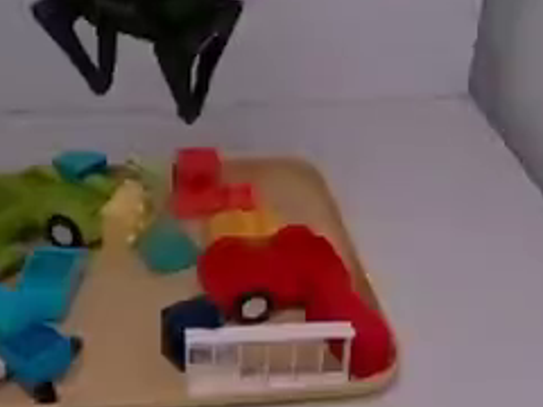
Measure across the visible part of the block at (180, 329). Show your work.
True size ≈ 4.0 cm
Edge pixels: (163, 350), (206, 300)
Apparent size = √((206 − 163)² + (350 − 300)²) = 66 px
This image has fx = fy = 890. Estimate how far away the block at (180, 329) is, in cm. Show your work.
Distance = focal length × true size ÷ apparent size = 890 × 4.0 ÷ 66 = 53.9 cm
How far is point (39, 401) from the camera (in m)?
0.51
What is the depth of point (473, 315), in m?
0.59
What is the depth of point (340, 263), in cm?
58.8
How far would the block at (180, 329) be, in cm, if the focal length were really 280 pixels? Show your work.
Distance = focal length × true size ÷ apparent size = 280 × 4.0 ÷ 66 = 17.0 cm
